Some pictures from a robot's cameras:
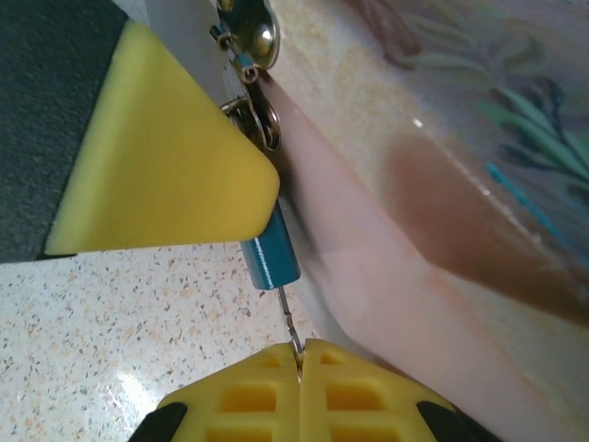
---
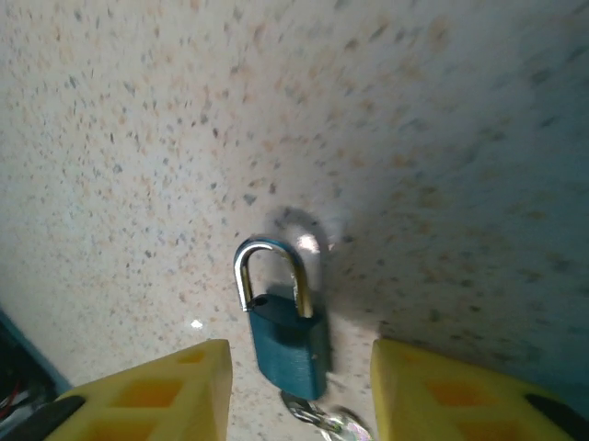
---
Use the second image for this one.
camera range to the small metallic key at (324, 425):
11.6 cm
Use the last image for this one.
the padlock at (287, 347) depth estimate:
9.8 cm
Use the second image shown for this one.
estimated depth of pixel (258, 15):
8.2 cm
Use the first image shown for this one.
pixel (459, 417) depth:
6.3 cm
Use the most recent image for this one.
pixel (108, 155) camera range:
14.3 cm
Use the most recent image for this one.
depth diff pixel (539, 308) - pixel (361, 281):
-2.2 cm
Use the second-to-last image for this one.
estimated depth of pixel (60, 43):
4.4 cm
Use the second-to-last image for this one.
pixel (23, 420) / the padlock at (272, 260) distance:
19.7 cm
